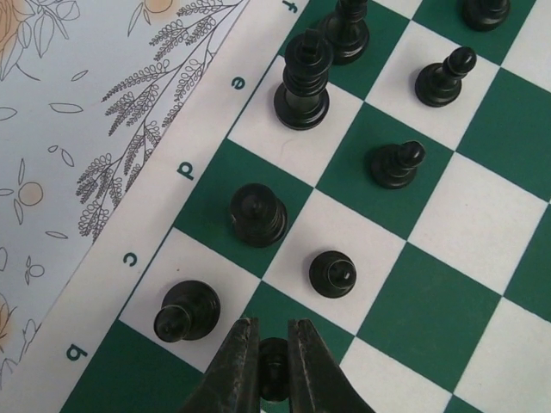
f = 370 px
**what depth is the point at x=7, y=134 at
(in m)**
In this image, the depth of the point at x=7, y=134 is roughly 0.14 m.

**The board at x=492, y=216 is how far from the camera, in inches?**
The range from the camera to the board at x=492, y=216 is 5 in.

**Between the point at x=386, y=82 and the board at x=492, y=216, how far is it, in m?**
The estimated distance from the point at x=386, y=82 to the board at x=492, y=216 is 0.06 m.

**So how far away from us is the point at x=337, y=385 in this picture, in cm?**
The range from the camera to the point at x=337, y=385 is 6 cm.

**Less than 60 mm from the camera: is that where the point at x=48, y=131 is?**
No

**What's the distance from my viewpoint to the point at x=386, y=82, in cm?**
The camera is separated from the point at x=386, y=82 by 14 cm.

